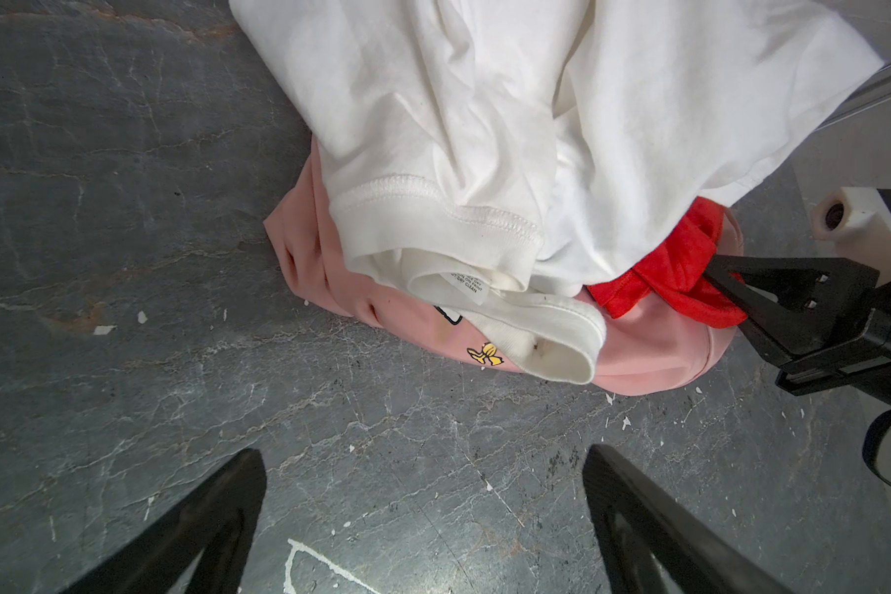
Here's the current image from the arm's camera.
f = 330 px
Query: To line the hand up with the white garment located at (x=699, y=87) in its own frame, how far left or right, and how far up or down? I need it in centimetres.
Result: 13.4 cm to the right and 9.6 cm up
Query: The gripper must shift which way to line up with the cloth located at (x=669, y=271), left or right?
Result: right
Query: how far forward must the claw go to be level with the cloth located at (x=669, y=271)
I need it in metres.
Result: about 0.156 m
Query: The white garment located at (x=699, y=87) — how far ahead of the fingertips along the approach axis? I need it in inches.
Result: about 4.7 in
